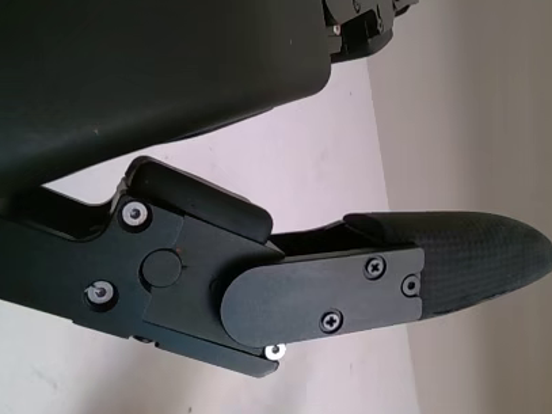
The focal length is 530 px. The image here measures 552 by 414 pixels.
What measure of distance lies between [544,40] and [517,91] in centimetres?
4.9

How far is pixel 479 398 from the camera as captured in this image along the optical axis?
615mm

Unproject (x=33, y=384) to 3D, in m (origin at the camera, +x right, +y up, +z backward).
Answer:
(-0.082, -0.060, -0.180)

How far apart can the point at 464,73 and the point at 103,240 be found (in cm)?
48.6

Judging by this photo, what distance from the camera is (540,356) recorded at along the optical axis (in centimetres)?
55.4

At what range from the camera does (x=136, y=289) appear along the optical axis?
0.082 metres

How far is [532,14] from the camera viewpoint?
451 millimetres

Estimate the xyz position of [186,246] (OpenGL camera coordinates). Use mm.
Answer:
(-14, -6, -83)

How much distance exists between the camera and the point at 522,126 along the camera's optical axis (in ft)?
1.600

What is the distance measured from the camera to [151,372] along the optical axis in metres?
0.232

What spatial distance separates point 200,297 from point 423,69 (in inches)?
19.10

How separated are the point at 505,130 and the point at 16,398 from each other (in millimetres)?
461

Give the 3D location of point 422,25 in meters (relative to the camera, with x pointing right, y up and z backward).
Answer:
(0.140, 0.174, -0.505)

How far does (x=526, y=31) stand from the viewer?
0.459 metres

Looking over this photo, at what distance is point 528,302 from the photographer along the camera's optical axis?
0.541 m

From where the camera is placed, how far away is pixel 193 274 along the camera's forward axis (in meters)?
0.084

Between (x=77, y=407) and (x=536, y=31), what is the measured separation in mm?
454
